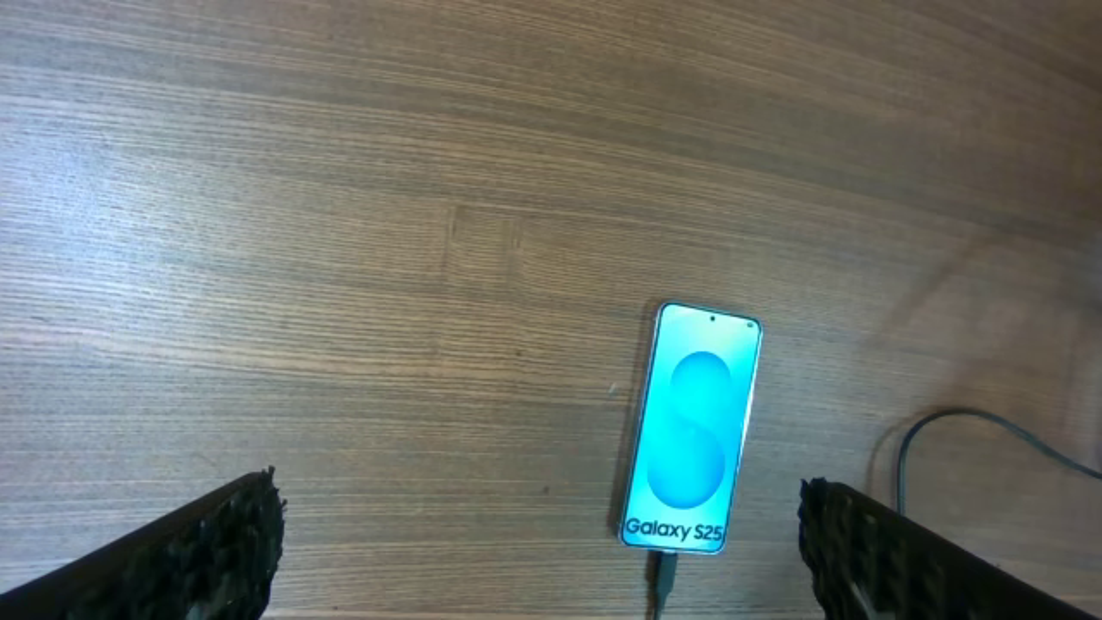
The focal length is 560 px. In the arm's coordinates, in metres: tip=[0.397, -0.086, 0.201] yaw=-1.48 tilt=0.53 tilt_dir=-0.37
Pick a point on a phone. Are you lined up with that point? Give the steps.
Phone: pixel (698, 390)
Where the gripper would land: (449, 378)
Error right in the picture: about 0.146 m
Error up in the picture: about -0.009 m
Picture right, in the arm's axes = (cos(yaw), sin(yaw)) = (cos(-1.48), sin(-1.48)) = (0.091, -0.996)
Picture up, in the arm's axes = (-sin(yaw), cos(yaw)) = (0.996, 0.091)
Move = error right * picture right + error up * picture up = 0.146 * (0.091, -0.996) + (-0.009) * (0.996, 0.091) = (0.004, -0.146) m
New position = tip + move = (0.397, -0.086) + (0.004, -0.146) = (0.401, -0.232) m
Distance to move = sqrt(0.004^2 + (-0.146)^2) = 0.146 m
Lined up (within 0.02 m)? 0.146 >= 0.02, so no
